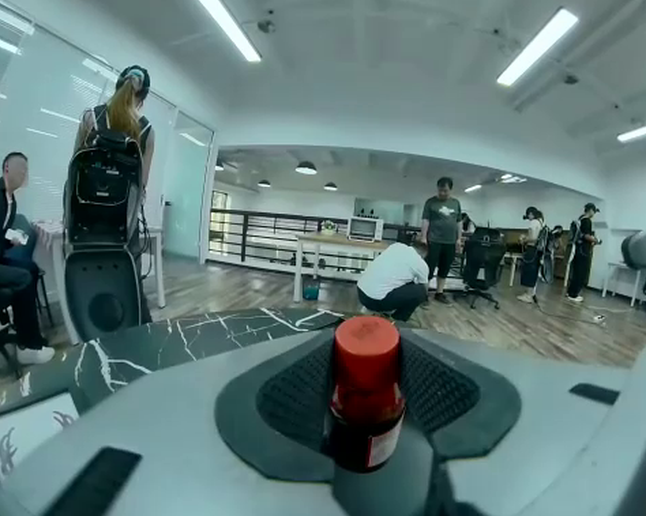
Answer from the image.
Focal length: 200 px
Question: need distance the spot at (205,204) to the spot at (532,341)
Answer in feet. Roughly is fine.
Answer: 16ft

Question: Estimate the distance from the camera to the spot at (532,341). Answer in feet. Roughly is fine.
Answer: 4ft

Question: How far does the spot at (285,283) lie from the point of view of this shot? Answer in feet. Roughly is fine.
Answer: 10ft

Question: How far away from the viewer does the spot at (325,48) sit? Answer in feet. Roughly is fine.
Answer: 7ft

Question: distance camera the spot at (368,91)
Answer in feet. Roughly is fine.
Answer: 9ft

